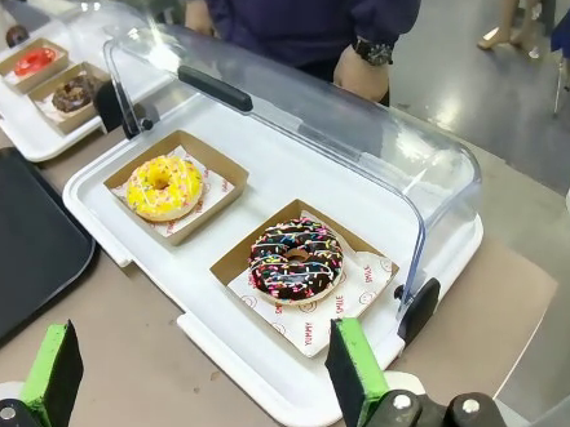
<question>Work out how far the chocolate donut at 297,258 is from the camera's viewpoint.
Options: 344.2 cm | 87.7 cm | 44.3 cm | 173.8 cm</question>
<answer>44.3 cm</answer>
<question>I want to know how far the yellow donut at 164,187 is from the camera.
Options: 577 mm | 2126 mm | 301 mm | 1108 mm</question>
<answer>577 mm</answer>
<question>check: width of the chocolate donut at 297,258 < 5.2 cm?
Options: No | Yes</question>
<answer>No</answer>
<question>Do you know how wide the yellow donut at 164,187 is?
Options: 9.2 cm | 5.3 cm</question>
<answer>9.2 cm</answer>
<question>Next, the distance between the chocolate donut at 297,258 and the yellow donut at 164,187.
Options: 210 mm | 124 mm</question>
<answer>210 mm</answer>
